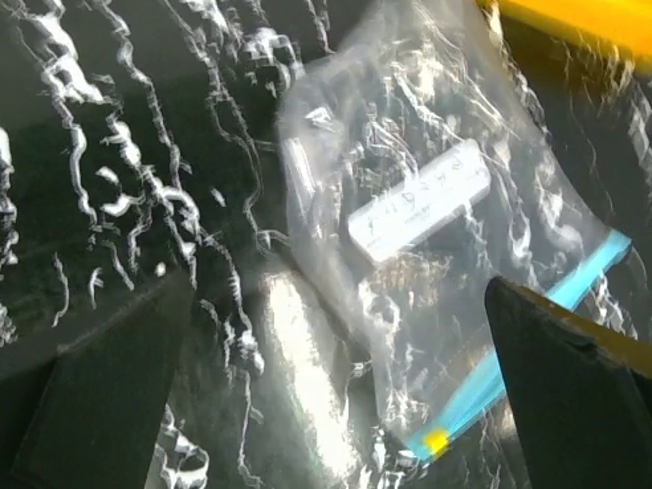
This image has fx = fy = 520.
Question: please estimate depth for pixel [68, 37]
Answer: about 12.9 in

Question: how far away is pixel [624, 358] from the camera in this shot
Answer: about 3.4 in

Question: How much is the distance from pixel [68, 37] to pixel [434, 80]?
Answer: about 10.1 in

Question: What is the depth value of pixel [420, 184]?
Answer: about 15.0 in

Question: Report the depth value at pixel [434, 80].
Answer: about 15.3 in

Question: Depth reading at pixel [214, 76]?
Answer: about 13.8 in

